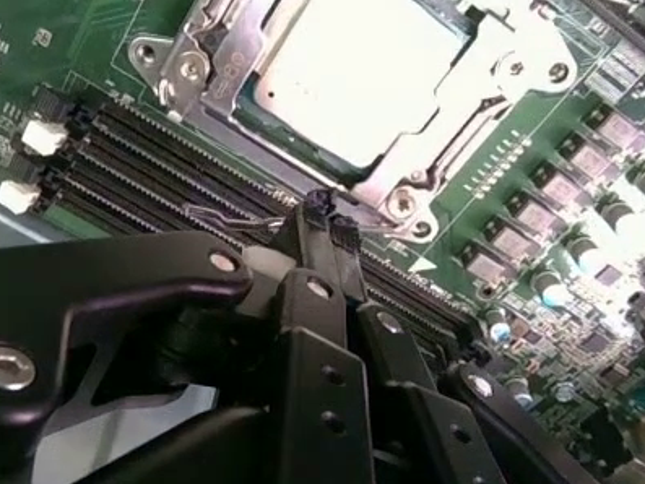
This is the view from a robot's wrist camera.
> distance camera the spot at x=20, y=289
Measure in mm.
80
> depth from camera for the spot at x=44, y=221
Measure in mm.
194
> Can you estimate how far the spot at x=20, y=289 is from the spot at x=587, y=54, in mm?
154
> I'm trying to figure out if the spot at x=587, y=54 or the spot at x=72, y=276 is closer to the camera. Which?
spot at x=72, y=276
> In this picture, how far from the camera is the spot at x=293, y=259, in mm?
140
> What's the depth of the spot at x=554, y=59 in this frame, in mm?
174
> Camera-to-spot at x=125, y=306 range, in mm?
91
